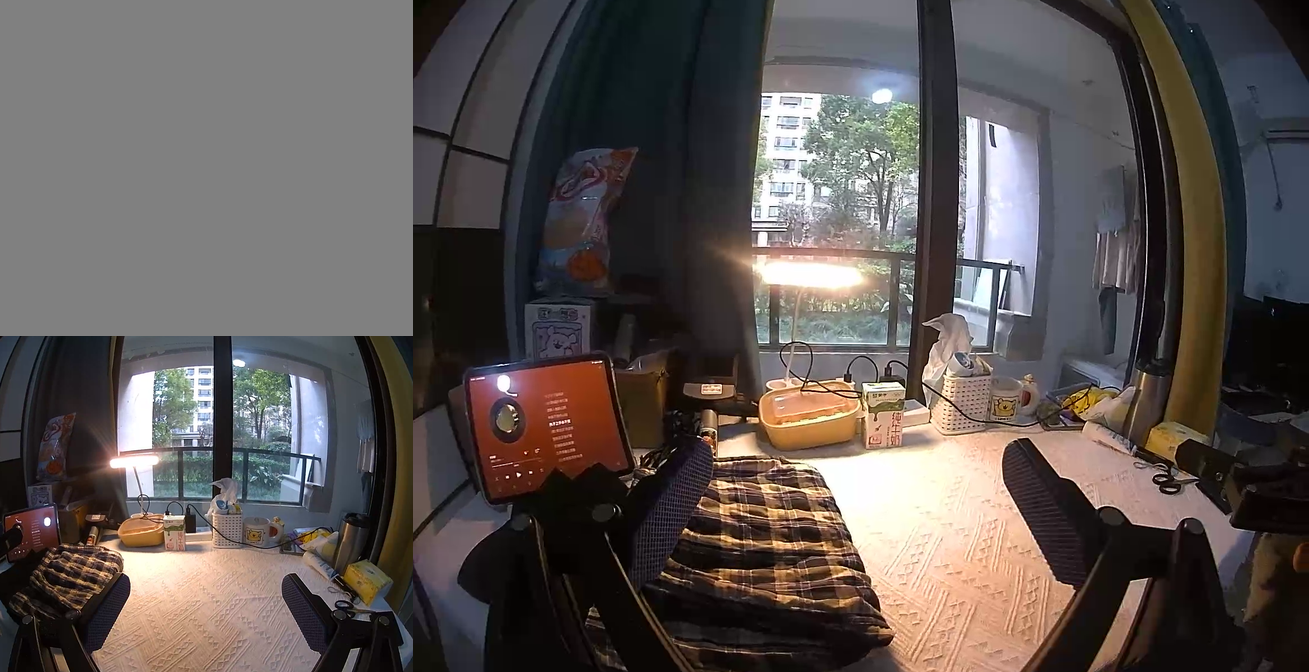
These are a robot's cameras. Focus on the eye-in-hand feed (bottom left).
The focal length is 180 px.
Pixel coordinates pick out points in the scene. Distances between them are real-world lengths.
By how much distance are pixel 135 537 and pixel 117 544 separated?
0.10 meters

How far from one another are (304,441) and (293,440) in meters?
0.18

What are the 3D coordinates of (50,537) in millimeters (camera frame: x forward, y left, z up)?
(450, 530, -98)

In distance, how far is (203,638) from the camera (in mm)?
255

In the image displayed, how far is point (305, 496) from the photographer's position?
210.5cm

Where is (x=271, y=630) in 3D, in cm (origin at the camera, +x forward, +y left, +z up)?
(26.1, -12.1, -22.7)

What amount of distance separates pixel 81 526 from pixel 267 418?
2.56 m

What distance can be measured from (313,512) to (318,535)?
1.85 m

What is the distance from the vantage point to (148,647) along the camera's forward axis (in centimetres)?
22.7

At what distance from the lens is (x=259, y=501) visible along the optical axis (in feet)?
7.46

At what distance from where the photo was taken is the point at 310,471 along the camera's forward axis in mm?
2177

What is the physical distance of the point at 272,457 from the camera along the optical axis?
214.2 centimetres

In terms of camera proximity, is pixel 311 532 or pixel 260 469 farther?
pixel 260 469

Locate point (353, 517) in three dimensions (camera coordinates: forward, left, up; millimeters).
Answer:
(357, -375, -24)

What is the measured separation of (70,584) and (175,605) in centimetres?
24.5

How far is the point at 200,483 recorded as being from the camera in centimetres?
223.7

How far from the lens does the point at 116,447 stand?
58.2 cm

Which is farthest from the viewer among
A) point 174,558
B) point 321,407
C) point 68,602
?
point 321,407

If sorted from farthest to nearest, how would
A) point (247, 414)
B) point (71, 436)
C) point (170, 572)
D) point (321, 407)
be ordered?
point (247, 414), point (321, 407), point (71, 436), point (170, 572)

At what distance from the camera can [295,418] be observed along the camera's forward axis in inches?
92.26

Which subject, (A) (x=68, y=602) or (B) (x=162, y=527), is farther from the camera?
(B) (x=162, y=527)

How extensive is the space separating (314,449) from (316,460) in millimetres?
161

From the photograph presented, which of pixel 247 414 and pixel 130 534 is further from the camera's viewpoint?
pixel 247 414
